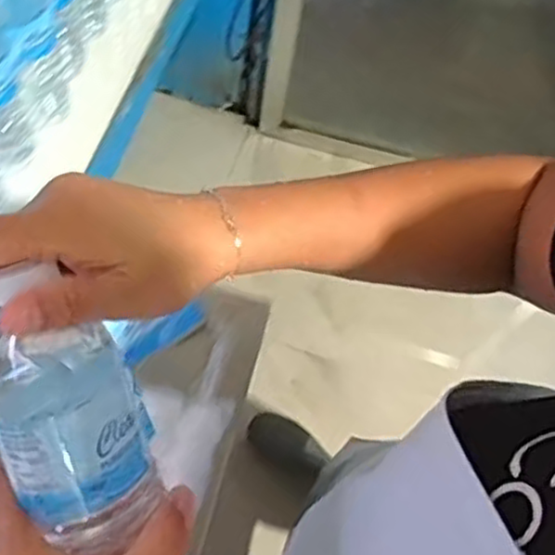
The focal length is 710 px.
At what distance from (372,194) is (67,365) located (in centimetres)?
18.1

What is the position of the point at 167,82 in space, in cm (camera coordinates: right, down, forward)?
(-27.3, -48.6, 169.3)

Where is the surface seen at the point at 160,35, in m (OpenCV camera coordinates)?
(-0.133, -0.275, 0.770)

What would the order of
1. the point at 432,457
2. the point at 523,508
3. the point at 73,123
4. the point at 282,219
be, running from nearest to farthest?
the point at 523,508, the point at 432,457, the point at 282,219, the point at 73,123

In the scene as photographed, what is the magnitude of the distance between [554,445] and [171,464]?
0.283m

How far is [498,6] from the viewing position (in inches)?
80.07

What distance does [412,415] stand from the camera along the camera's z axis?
150.1cm

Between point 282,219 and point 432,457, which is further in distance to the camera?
point 282,219

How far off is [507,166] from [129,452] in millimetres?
255

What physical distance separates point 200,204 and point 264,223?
34 mm

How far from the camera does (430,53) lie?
2034mm

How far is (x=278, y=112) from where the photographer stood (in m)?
1.672

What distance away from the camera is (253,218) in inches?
14.00

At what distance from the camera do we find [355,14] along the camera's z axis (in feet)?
6.453

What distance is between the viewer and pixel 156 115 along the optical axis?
1.715 metres

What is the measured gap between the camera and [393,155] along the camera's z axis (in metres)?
1.769

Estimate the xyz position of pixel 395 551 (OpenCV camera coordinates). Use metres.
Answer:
(0.048, 0.113, 0.328)

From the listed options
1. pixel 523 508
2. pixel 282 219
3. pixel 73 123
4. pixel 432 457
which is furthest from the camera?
pixel 73 123

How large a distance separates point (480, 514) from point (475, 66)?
6.473ft

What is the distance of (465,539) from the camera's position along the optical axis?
11.39 inches

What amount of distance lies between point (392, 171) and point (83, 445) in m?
0.218

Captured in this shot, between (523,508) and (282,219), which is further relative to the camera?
(282,219)
